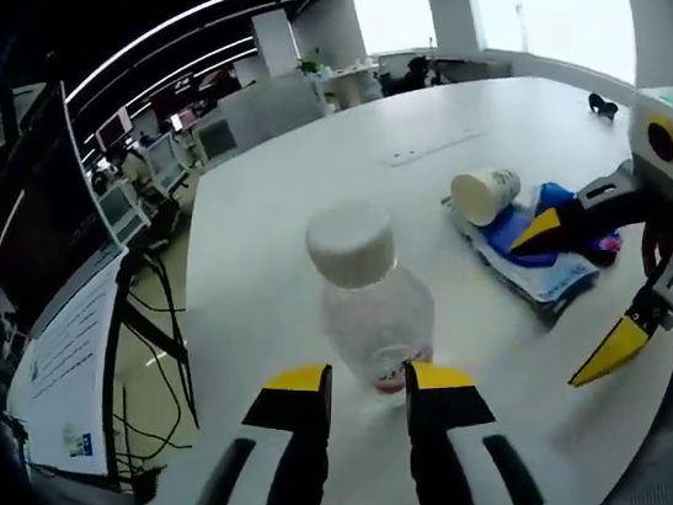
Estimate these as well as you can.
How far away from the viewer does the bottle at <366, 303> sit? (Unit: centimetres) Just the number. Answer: 10.3
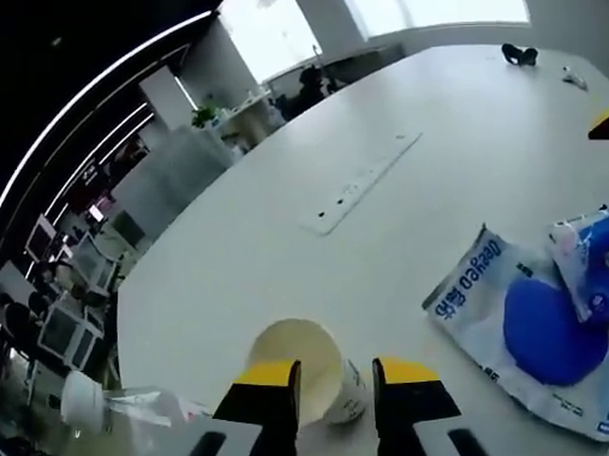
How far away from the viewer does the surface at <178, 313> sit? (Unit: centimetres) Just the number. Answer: 37.7
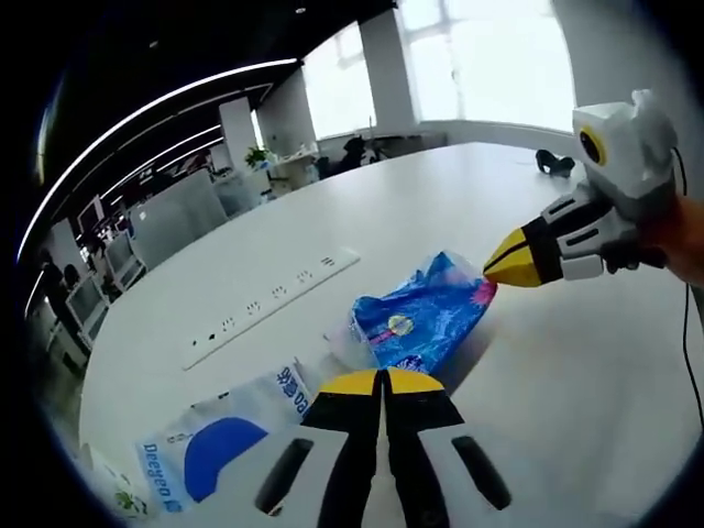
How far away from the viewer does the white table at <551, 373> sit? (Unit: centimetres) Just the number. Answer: 13.9
